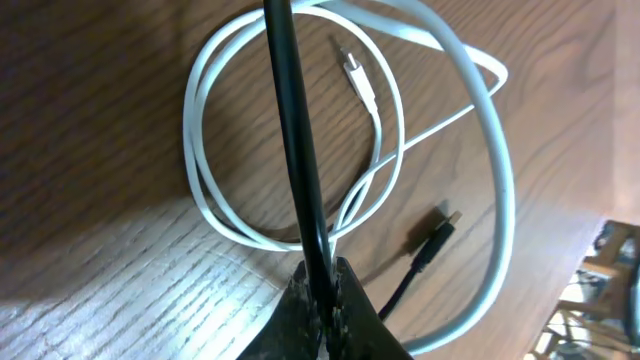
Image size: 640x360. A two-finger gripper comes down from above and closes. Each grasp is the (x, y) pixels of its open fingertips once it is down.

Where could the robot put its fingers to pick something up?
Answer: [[413, 225], [433, 275]]

